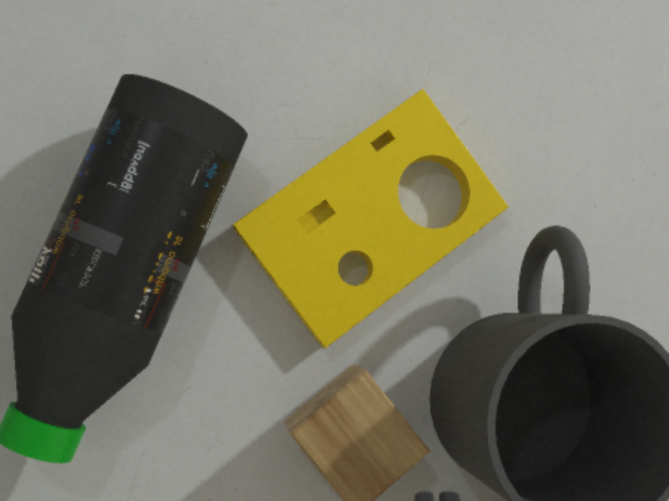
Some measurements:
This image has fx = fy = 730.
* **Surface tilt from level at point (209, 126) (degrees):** 33
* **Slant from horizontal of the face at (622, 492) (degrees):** 90
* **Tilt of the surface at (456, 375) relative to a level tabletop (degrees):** 90
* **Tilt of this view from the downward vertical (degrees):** 9
